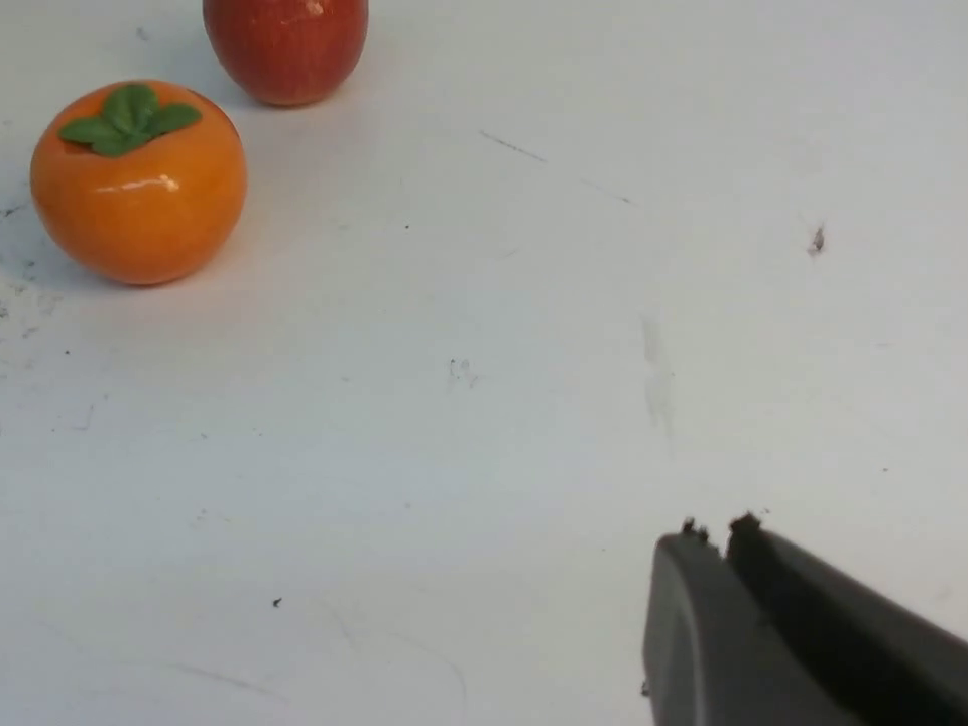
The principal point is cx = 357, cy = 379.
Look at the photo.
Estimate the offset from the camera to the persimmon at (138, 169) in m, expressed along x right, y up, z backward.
(-0.079, 0.077, -0.333)

